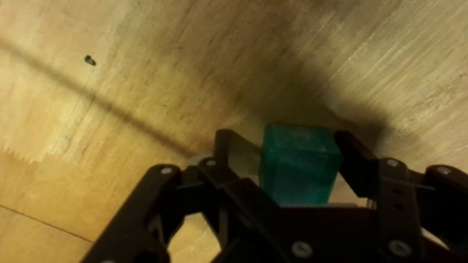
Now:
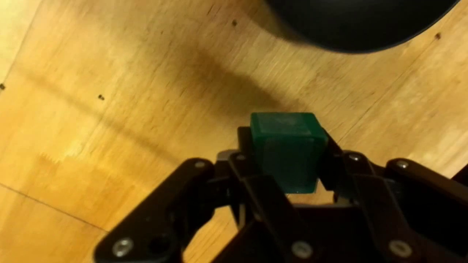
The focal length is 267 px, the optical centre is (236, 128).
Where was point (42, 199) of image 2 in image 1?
[21, 210]
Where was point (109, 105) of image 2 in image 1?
[105, 74]
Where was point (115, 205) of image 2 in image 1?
hidden
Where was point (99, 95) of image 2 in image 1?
[86, 57]
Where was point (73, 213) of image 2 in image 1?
[68, 229]
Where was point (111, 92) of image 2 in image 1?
[107, 52]
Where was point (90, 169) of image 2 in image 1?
[85, 174]
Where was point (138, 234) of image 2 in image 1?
on the gripper
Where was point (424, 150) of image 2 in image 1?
out of view
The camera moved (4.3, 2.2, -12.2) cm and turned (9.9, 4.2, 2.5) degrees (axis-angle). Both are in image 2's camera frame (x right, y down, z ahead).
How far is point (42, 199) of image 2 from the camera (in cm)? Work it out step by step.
Match in image 1: (21, 210)
Lens distortion: small
With the camera's turn undone = (21, 210) rotated by (-9.9, -4.2, -2.5) degrees = (-27, 283)
Parallax in y = 283 - 199 = 84 px
Pixels from centre = 283 - 128 = 155 px
Depth = (focal length * move down - pixels from centre * move ahead) / parallax = (267 * 2.2 - 155 * (-12.2)) / 84 = (587.4 - (-1891)) / 84 = 2478.4 / 84 = 29.5 cm
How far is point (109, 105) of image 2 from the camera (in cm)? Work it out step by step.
Match in image 1: (105, 74)
Lens distortion: small
With the camera's turn undone = (105, 74) rotated by (-9.9, -4.2, -2.5) degrees = (81, 126)
Parallax in x = 81 - 109 = -28 px
Pixels from centre = 81 - 236 = -155 px
Depth = (focal length * move right - pixels from centre * move ahead) / parallax = (267 * 4.3 - (-155) * (-12.2)) / (-28) = (1148.1 - 1891) / (-28) = -742.9 / (-28) = 26.5 cm
